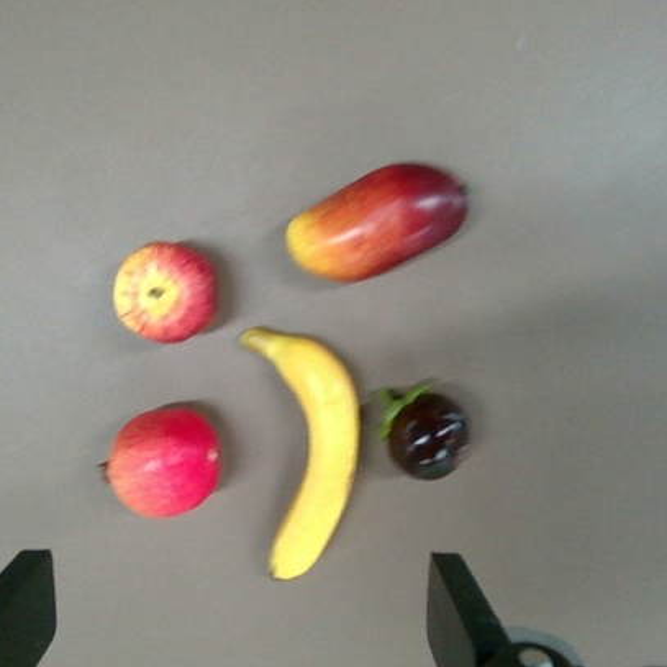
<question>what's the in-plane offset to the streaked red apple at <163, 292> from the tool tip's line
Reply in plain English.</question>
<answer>In the wrist camera view, aligning the jaws with the streaked red apple at <163, 292> takes a move of 68 millimetres to the left and 75 millimetres up.</answer>
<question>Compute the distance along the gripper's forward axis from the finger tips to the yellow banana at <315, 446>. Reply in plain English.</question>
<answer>Along where the gripper points, the separation between its tips and the yellow banana at <315, 446> is 291 millimetres.</answer>
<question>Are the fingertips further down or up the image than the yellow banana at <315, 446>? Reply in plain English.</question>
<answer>In the image, the fingertips appear further down.</answer>
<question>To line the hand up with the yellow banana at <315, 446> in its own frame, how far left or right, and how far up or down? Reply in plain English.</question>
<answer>To line the gripper up with the yellow banana at <315, 446> in its own frame, it should move 35 millimetres to the right and 35 millimetres down.</answer>
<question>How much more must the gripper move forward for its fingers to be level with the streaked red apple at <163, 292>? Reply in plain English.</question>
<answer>Only counting the approach direction, the streaked red apple at <163, 292> is forward of the fingertip plane by 263 millimetres.</answer>
